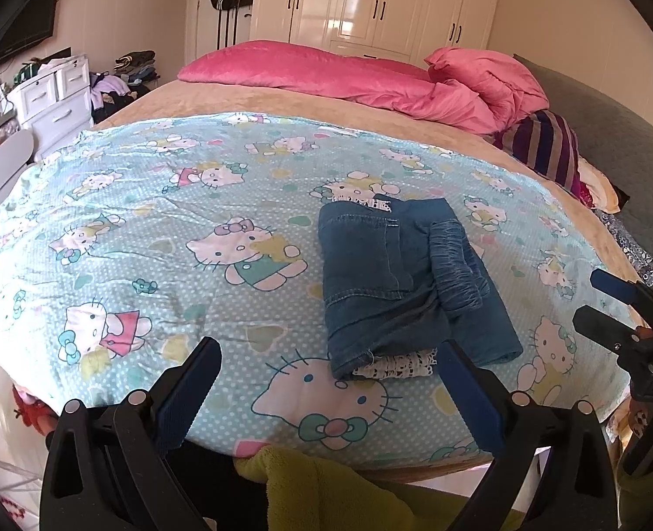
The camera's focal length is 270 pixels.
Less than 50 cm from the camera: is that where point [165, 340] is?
Yes
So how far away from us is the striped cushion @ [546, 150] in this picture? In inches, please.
27.4 in
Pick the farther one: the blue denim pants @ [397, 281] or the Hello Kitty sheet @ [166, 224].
The Hello Kitty sheet
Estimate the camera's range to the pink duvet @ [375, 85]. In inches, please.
30.8 in
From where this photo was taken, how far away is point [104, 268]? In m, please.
0.223 m
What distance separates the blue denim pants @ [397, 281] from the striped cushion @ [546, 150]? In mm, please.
1027 mm
